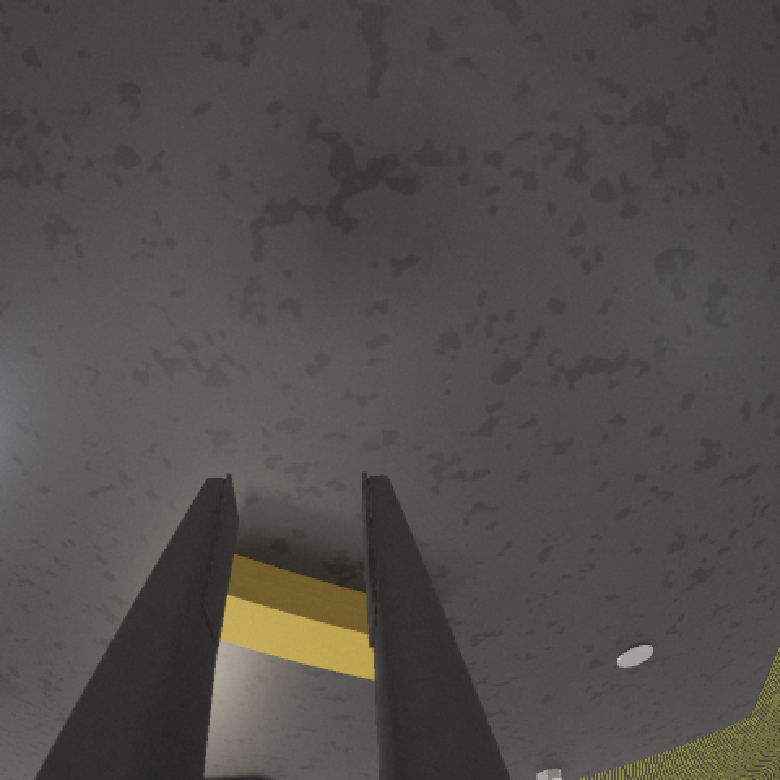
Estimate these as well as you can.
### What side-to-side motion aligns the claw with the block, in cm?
0.5 centimetres left.

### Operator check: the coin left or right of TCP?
Right.

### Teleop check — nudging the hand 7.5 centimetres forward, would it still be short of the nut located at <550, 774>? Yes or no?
No.

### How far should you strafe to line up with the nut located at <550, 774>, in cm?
18.9 centimetres right.

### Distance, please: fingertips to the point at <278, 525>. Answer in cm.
10.7 centimetres.

